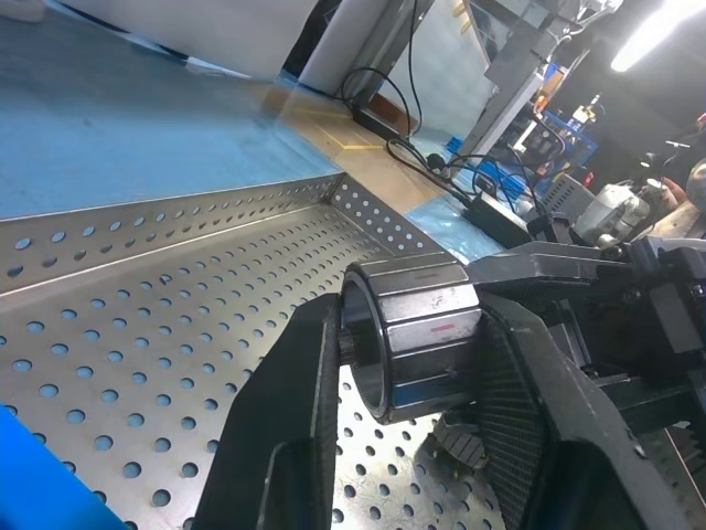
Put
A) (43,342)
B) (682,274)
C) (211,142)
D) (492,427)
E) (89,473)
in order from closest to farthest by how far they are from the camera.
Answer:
(492,427) → (682,274) → (89,473) → (43,342) → (211,142)

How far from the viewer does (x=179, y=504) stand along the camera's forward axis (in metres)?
0.16

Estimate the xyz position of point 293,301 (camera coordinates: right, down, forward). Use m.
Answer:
(-0.039, 0.023, 0.291)

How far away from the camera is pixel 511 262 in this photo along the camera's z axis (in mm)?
118

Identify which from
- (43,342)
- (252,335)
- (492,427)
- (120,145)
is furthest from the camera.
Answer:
(120,145)

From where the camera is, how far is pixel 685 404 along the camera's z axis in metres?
0.12

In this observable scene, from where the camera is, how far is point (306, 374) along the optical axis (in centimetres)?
6.8

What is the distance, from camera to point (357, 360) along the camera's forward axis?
91 mm

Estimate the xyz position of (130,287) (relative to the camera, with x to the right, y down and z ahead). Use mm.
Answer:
(-112, 10, 219)

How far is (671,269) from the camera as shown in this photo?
118mm

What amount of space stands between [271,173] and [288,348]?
39.0cm

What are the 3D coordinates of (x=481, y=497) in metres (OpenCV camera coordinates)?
(0.072, 0.128, 0.240)

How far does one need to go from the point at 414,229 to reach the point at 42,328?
0.34 metres

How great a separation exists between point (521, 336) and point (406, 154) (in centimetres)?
92.3

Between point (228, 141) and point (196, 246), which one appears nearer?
point (196, 246)

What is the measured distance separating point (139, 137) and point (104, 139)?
38mm

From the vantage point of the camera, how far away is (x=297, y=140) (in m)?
0.59

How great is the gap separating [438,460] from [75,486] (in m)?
0.20

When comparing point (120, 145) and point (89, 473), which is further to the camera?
point (120, 145)

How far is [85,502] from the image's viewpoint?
93mm

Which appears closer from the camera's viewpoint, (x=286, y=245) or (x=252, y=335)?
(x=252, y=335)

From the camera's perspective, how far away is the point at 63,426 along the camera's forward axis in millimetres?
154

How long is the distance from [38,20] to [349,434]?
46.9cm
